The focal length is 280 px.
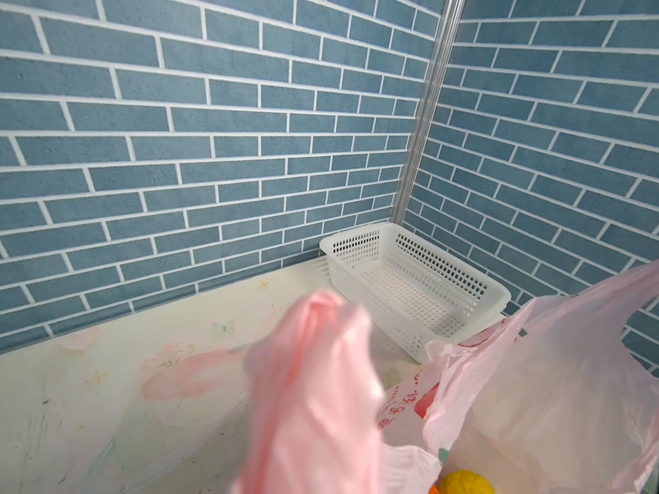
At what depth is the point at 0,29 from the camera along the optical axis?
33.7cm

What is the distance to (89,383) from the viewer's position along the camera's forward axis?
0.415m

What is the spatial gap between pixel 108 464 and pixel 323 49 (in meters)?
0.720

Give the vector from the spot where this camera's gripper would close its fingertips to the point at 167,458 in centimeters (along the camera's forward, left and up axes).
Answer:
(25.4, 21.3, -20.3)

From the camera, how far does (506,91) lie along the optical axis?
2.175ft

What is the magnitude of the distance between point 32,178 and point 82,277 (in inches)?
6.65

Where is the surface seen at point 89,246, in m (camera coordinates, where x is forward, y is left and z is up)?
(0.477, 0.412, 0.000)

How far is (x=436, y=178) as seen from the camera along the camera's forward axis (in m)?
0.839

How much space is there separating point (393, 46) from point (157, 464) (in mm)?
861

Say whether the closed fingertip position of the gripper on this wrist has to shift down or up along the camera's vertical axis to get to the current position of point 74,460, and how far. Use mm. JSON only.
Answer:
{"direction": "down", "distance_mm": 195}

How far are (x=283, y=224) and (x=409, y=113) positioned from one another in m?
0.467

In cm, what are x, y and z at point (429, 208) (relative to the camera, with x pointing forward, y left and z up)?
(87.5, -31.3, 11.0)

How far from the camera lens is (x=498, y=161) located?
701 mm

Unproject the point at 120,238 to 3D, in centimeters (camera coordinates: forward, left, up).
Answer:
(49.8, 37.5, 1.4)

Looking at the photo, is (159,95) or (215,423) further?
(159,95)

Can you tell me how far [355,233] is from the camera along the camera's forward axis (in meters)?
0.710

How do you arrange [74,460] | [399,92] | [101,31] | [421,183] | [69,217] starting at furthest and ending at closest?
[421,183], [399,92], [69,217], [101,31], [74,460]

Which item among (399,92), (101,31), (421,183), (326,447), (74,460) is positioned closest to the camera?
(326,447)

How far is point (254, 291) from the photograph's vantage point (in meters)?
0.634

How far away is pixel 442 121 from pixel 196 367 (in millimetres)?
819

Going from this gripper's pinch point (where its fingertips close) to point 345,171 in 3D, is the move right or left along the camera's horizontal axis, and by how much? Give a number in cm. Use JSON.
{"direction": "right", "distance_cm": 4.2}

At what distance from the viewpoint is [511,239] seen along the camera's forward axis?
70.6cm

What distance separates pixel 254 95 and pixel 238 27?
0.307 ft

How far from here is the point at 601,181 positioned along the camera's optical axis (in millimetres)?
558

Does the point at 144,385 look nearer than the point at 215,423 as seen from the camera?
No

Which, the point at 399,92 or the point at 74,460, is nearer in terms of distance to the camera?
the point at 74,460

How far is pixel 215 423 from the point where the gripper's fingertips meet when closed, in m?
0.380
